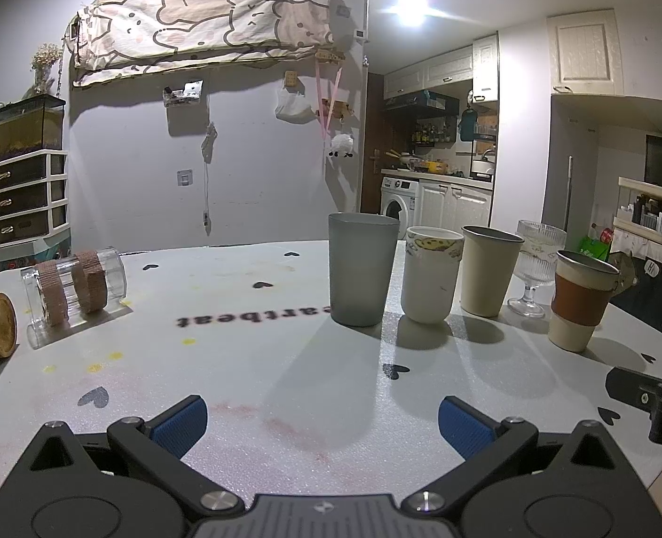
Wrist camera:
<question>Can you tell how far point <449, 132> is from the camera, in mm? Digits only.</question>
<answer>3023</answer>
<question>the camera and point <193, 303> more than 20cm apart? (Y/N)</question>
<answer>Y.</answer>
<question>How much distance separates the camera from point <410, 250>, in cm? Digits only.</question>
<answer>36.9</answer>
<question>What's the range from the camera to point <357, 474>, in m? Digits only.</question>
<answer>0.178</answer>
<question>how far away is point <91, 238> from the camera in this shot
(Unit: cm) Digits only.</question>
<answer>108.7</answer>
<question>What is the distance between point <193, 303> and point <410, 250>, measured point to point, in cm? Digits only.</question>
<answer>26.3</answer>
